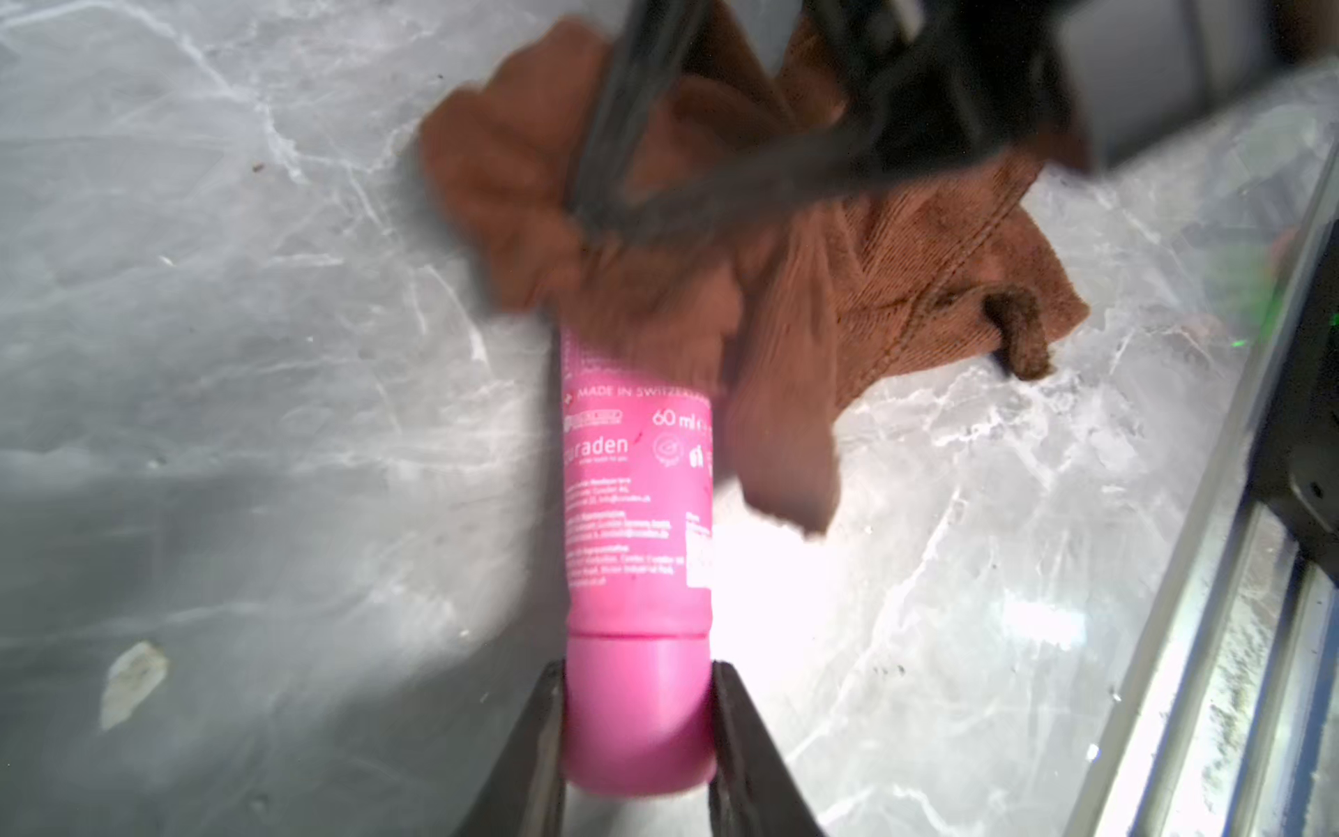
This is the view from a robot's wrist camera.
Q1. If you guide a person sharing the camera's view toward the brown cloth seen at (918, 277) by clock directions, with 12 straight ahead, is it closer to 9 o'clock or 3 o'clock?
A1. 3 o'clock.

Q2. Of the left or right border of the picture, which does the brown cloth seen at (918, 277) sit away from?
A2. Left.

